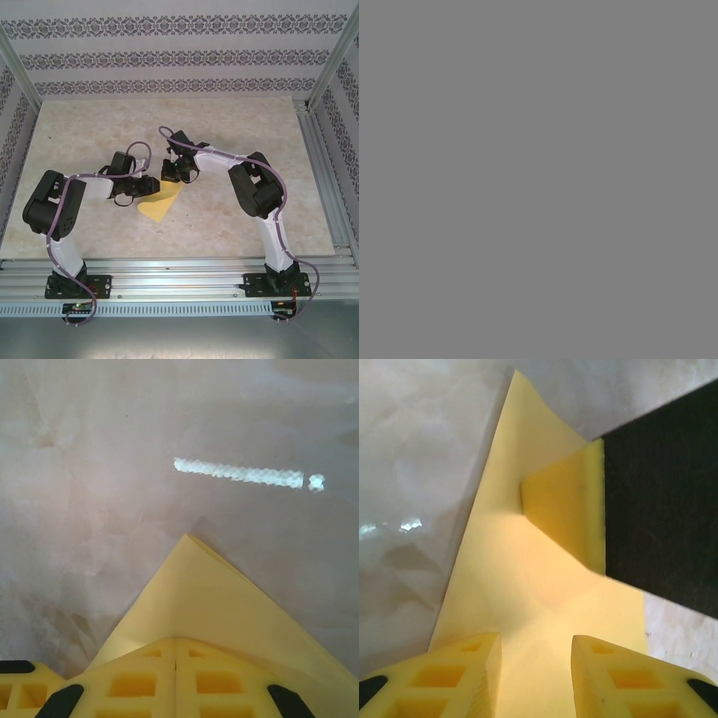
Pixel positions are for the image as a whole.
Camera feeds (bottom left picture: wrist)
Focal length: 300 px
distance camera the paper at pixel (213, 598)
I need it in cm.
8.0 cm

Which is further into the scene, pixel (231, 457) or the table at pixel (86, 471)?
The table at pixel (86, 471)

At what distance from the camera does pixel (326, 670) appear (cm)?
6.9 cm

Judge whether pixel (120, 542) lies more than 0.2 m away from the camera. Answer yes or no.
No

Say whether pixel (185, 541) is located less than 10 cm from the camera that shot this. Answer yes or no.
Yes

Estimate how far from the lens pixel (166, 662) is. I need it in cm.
7.3 cm

